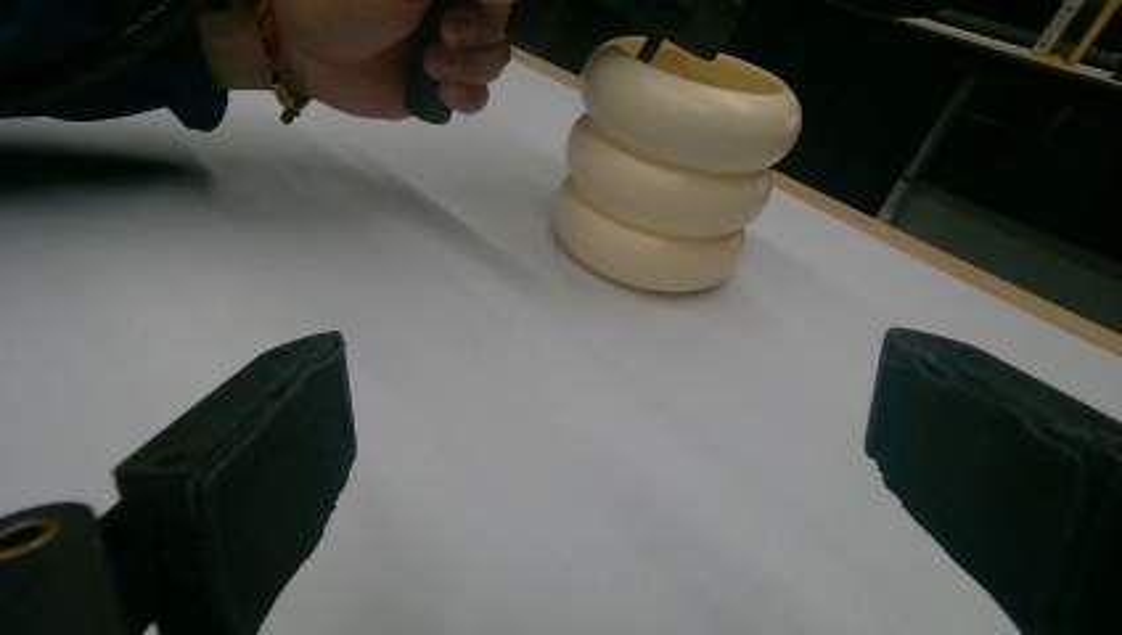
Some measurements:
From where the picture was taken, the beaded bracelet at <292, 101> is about 26.4 centimeters away.
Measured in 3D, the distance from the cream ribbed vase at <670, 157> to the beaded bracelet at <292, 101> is 17.4 centimeters.
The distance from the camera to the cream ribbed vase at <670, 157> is 24.2 centimeters.
